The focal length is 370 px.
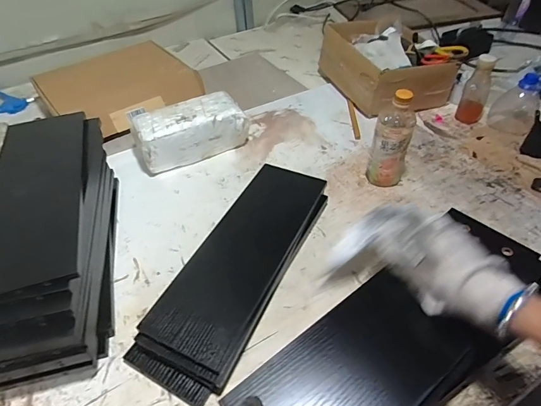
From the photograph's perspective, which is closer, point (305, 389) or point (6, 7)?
point (305, 389)

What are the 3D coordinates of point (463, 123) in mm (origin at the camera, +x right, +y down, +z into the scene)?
(503, -208, 955)

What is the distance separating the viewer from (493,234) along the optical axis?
0.568 metres

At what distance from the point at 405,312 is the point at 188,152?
0.547 m

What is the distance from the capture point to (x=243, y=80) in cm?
111.8

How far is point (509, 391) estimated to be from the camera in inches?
18.85

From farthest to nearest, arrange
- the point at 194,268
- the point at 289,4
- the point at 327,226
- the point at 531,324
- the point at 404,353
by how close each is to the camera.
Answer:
the point at 289,4 → the point at 327,226 → the point at 194,268 → the point at 404,353 → the point at 531,324

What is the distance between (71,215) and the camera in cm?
53.5

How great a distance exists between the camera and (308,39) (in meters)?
1.374

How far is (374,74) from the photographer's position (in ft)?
2.914

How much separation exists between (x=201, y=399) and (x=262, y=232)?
0.299 metres

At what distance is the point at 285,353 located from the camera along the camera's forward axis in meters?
0.430

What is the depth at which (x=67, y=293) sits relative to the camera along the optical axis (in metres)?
0.451

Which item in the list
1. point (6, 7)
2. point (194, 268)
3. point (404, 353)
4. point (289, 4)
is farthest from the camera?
point (289, 4)

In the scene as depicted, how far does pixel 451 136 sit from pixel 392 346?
59.5 cm

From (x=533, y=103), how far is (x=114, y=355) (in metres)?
1.027

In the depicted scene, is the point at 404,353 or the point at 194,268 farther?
the point at 194,268

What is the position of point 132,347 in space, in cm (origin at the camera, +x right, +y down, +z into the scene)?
(-20.1, 21.1, 53.4)

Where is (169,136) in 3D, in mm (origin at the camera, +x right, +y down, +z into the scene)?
(-212, -139, 771)

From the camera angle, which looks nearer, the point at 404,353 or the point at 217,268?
the point at 404,353

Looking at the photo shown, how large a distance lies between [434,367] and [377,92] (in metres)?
0.636

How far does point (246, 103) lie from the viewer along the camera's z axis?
1.061m

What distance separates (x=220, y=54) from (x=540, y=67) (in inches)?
38.96
